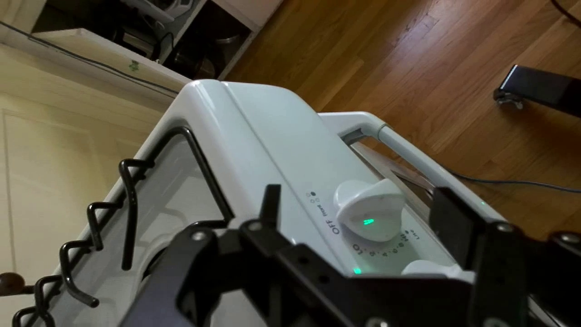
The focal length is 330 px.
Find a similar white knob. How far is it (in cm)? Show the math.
Pixel: (368, 202)
Endpoints: (369, 184), (369, 239)
Apparent size = 239 - 184 = 55 px
Actual size ≈ 3.6 cm
Depth = focal length × actual size / apparent size = 330 × 3.6 / 55 = 21.6 cm
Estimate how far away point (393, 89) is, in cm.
120.8
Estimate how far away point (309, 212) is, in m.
0.226
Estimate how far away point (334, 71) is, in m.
1.390
